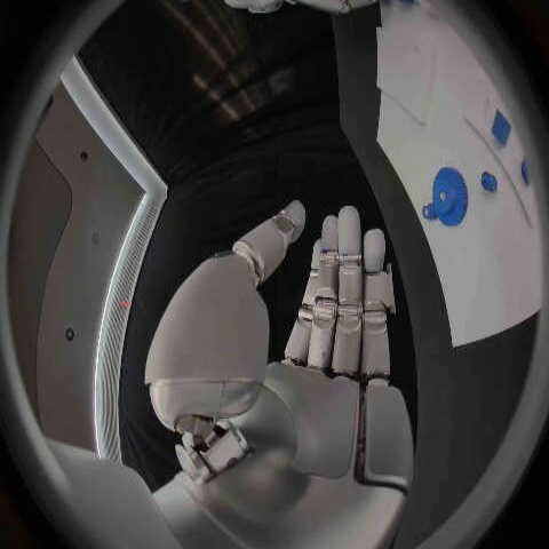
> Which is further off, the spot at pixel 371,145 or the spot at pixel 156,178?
the spot at pixel 156,178
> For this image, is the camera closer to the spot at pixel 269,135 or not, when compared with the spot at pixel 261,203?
nope
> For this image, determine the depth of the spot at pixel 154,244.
around 1203 mm
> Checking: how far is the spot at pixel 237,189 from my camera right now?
around 1031 mm
